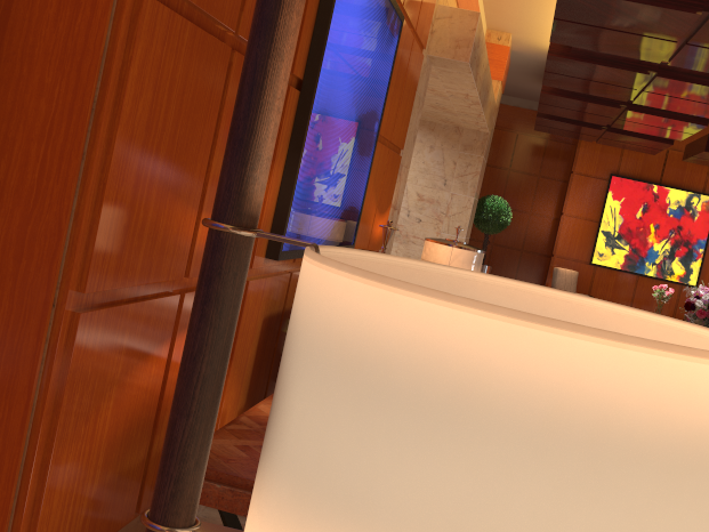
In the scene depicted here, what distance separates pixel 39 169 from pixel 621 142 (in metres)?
15.5

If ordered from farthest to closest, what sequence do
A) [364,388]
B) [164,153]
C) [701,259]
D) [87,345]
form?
[701,259], [164,153], [87,345], [364,388]

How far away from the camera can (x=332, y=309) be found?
549mm

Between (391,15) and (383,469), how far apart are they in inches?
211

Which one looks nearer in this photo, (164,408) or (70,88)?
(70,88)

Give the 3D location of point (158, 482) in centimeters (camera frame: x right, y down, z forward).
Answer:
(-12, 14, 65)

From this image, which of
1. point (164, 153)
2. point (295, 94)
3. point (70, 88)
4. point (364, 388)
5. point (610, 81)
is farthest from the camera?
point (610, 81)

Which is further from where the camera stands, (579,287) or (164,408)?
(579,287)

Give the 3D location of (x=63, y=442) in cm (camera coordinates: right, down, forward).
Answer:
(-74, 45, 259)

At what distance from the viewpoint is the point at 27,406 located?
246cm

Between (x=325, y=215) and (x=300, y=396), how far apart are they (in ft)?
14.9

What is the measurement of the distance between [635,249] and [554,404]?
62.1 feet

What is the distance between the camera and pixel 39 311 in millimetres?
2453

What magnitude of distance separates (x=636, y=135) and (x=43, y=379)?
14438 millimetres

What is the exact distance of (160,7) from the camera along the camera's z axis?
101 inches

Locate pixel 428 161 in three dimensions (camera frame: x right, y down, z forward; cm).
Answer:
(107, -151, 1459)

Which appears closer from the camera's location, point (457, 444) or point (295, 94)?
point (457, 444)

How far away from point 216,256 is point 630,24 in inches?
317

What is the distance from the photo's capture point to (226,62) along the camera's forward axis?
10.4 ft

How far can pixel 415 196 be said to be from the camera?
48.0ft

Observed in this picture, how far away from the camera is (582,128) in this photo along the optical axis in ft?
52.9

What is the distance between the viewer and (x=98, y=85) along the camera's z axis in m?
2.44

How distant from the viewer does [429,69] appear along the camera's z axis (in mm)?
8818
